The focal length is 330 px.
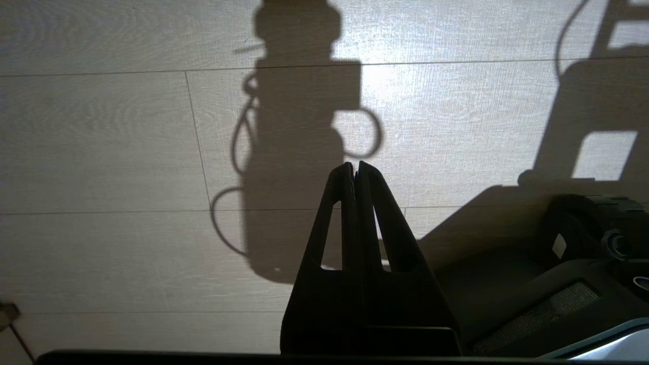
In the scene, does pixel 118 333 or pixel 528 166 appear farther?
pixel 118 333

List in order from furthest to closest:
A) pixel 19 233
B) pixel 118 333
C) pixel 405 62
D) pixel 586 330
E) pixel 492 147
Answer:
pixel 118 333, pixel 19 233, pixel 492 147, pixel 405 62, pixel 586 330

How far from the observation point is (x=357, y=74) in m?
0.407

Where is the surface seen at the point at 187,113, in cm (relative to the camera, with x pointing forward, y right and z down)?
(43.1, -17.9, -9.5)

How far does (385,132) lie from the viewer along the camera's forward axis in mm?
435

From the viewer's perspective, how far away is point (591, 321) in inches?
9.96

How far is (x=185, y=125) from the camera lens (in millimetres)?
437

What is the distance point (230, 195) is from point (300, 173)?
10.8cm

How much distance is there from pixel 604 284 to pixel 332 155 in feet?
1.011

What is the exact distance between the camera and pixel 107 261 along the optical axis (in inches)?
20.96

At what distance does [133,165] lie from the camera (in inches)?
18.21

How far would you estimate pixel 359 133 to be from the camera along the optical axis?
436 mm

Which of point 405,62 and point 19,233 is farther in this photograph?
point 19,233

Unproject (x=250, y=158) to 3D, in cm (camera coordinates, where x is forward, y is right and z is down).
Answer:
(45.3, -10.2, -3.7)

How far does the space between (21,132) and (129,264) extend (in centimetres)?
23.8

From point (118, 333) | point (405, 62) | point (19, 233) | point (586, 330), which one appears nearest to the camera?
point (586, 330)

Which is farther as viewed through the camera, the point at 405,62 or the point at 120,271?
the point at 120,271

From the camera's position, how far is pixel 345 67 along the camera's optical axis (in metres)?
0.404

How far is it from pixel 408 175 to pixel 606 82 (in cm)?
26.1

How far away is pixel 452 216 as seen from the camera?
0.479 metres

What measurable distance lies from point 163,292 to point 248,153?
0.298 metres

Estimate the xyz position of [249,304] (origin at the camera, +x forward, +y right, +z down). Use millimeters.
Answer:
(556, -128, 200)

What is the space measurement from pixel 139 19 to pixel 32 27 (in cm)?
13.3
